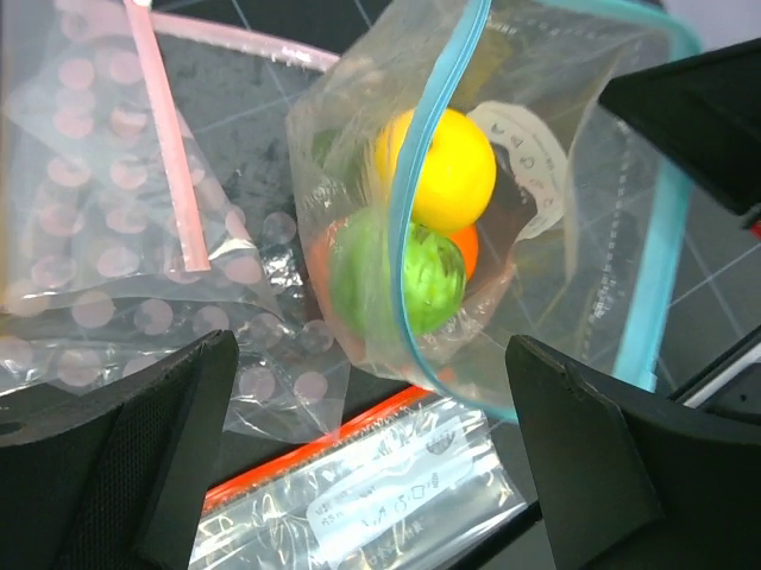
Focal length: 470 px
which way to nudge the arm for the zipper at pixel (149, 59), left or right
My answer: left.

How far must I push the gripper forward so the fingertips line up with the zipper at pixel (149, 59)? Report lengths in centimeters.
28 cm along the approach axis.

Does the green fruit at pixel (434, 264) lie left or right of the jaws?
My answer: right.

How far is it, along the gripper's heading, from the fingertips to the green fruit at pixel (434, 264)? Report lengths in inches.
Estimated 3 in.

